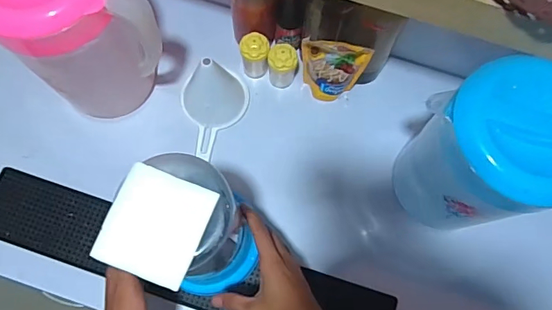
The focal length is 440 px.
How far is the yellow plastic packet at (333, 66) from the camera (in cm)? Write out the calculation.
Edges: (301, 51), (374, 51)
Actual span ≈ 10.5 cm
Apparent span = 374 - 301 = 73 px
Distance from the camera = focal length × actual span / apparent span = 440 × 10.5 / 73 = 63.3 cm
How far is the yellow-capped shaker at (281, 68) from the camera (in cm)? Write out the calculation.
Edges: (282, 43), (282, 88)
Actual span ≈ 6.9 cm
Apparent span = 88 - 43 = 45 px
Distance from the camera = focal length × actual span / apparent span = 440 × 6.9 / 45 = 67.5 cm
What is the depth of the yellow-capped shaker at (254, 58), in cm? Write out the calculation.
Edges: (252, 32), (259, 78)
Actual span ≈ 7.1 cm
Apparent span = √((259 - 252)² + (78 - 32)²) = 47 px
Distance from the camera = focal length × actual span / apparent span = 440 × 7.1 / 47 = 66.5 cm
